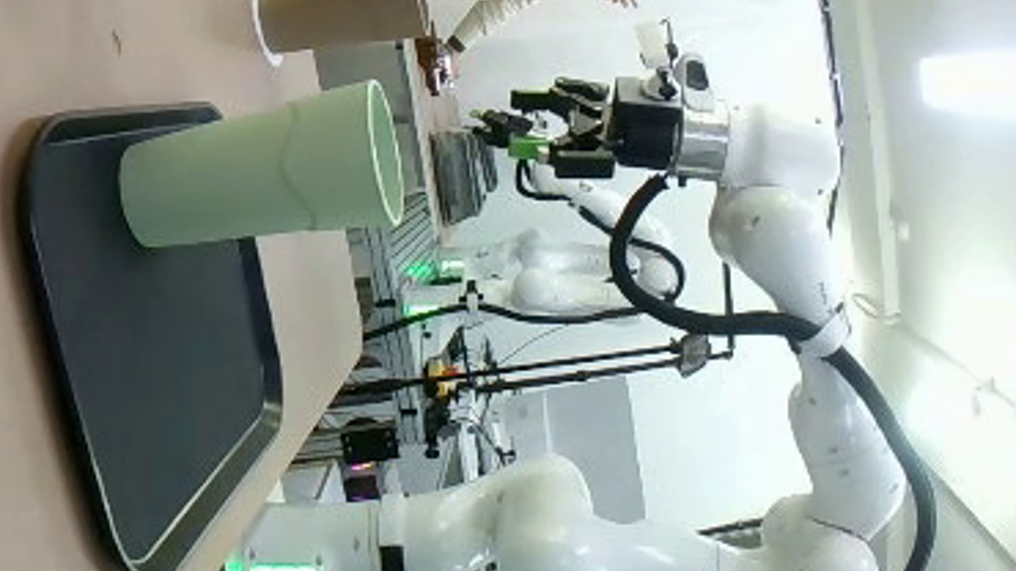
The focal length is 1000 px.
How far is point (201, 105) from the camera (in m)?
0.671
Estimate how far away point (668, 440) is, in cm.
351.8
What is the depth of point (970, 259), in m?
3.201
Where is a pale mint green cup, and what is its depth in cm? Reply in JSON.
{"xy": [314, 163], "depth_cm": 53.5}
